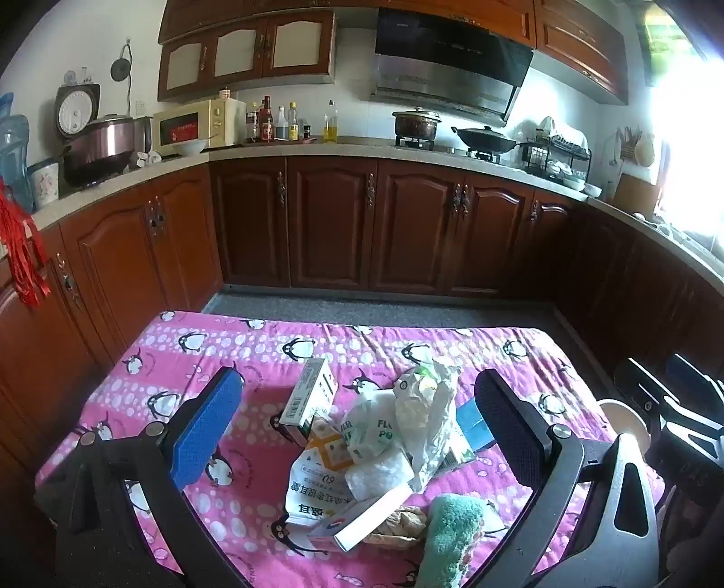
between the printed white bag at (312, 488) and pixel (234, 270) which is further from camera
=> pixel (234, 270)
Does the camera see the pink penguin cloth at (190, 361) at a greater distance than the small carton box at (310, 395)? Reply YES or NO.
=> YES
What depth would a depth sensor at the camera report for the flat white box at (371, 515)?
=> approx. 179 mm
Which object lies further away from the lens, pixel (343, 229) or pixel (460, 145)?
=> pixel (460, 145)
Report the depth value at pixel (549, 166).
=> approx. 1345 mm
